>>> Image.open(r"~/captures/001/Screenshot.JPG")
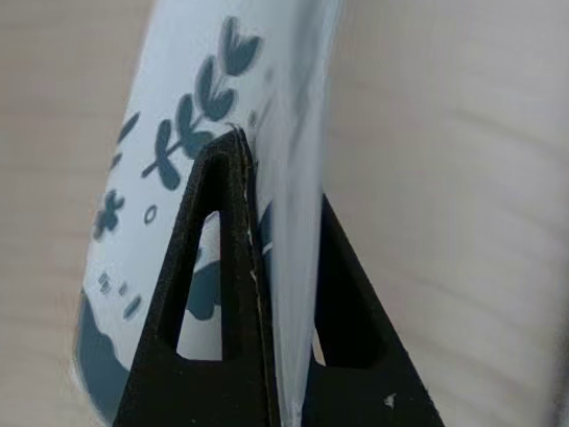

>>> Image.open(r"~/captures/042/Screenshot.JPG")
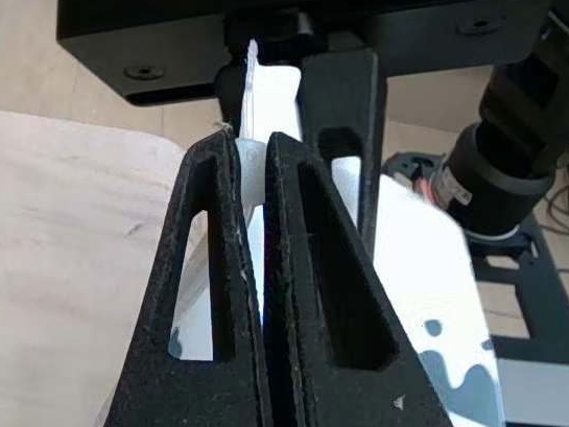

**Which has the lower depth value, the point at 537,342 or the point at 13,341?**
the point at 13,341

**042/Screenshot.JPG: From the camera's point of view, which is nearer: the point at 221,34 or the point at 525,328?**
the point at 221,34

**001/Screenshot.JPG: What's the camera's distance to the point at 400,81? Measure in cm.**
22.6 cm

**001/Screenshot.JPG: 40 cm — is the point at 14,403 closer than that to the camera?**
yep

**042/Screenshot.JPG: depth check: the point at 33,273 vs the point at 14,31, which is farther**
the point at 14,31

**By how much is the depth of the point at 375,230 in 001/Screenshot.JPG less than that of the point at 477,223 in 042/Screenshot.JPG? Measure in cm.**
40.1 cm

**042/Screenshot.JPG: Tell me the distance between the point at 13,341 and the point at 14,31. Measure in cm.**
131.6 cm

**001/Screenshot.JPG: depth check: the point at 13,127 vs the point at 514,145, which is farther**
the point at 13,127

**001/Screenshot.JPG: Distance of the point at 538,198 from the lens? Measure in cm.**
21.1 cm

